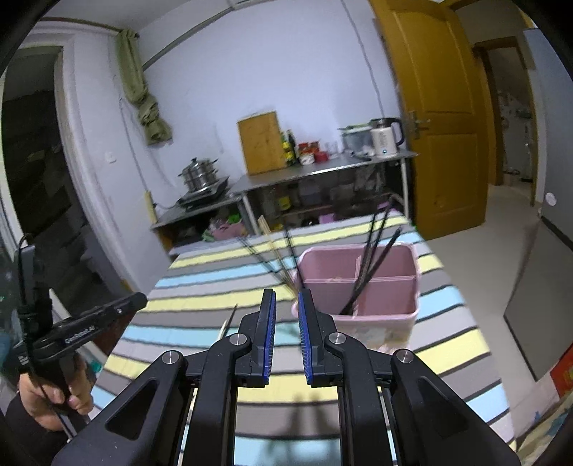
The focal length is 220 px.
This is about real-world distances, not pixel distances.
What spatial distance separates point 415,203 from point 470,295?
0.748 metres

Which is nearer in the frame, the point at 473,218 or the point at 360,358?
the point at 360,358

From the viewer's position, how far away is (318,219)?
1.639 metres

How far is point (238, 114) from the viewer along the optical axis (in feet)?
4.788

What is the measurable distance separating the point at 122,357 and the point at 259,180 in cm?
123.7

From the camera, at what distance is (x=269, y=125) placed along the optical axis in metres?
1.443

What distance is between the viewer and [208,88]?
1349 mm

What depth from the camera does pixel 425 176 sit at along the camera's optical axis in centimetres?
123.8

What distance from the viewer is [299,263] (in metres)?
0.285

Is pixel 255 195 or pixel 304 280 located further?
pixel 255 195

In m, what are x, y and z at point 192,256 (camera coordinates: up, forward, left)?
(-0.056, 0.710, 0.313)

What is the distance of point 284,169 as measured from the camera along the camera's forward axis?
149.1cm

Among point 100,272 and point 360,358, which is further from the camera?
point 100,272

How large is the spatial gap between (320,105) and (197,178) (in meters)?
1.025

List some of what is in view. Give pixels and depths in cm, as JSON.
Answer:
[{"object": "pink divided utensil holder", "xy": [380, 305], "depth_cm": 25.0}]

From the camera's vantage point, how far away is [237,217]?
1.397 m

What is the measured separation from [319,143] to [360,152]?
1.101ft

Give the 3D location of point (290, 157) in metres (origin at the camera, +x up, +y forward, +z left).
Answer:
(0.610, 1.543, -0.046)
